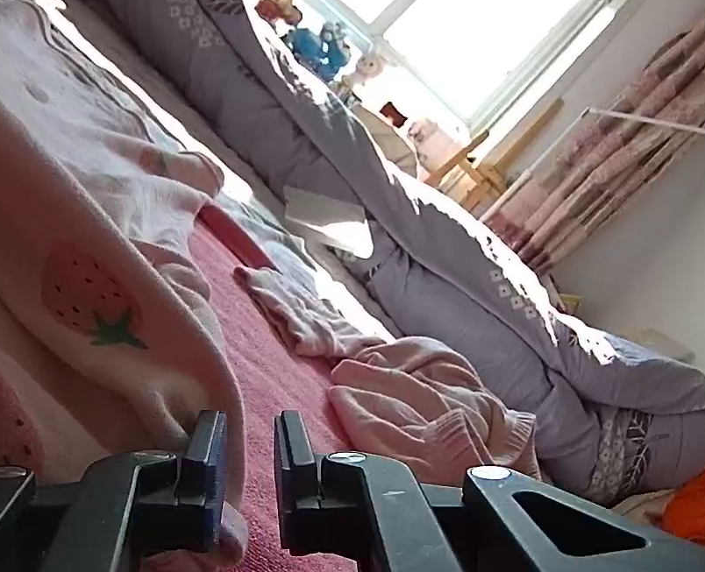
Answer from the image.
Is the point at 351,350 further back in the scene than the point at 651,5? Reply YES or NO.
Answer:
NO
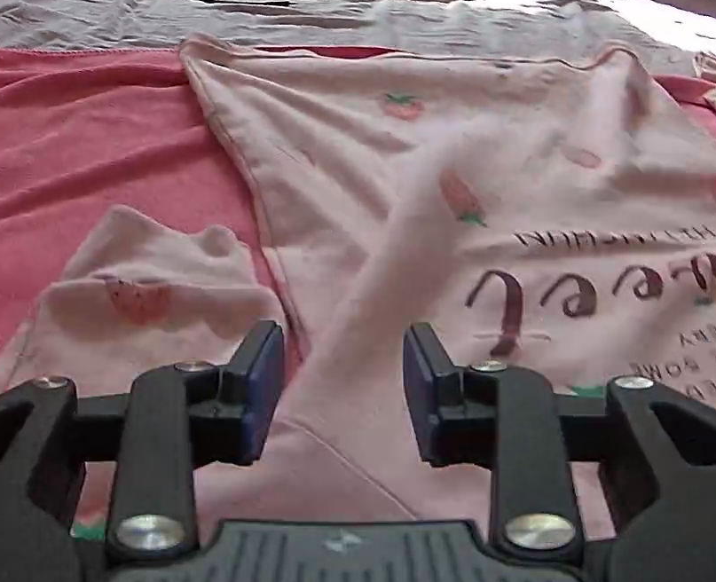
Is the point at 562,92 further back in the scene than the point at 712,62? Reply YES or NO.
Answer:
NO
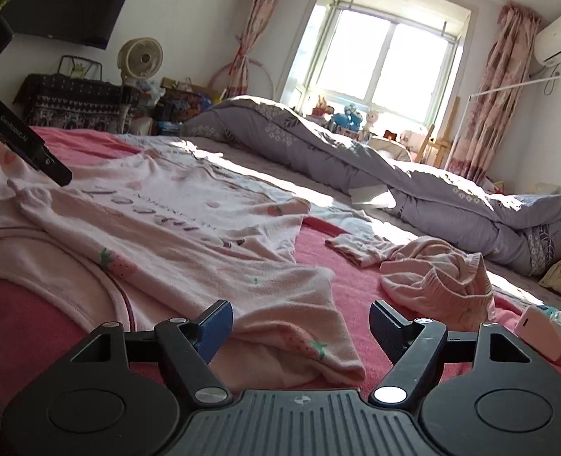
Is the point at 437,222 further back in the scene than the point at 67,238? Reply YES or NO.
Answer:
YES
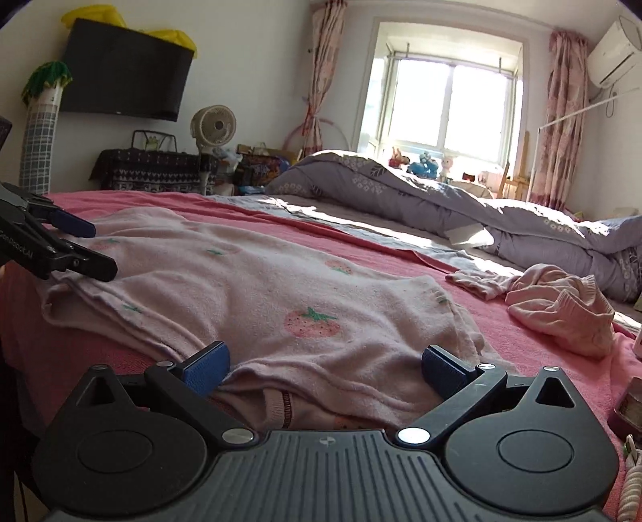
Is the point at 395,218 further back in the scene than the point at 197,407? Reply YES or NO.
Answer:
YES
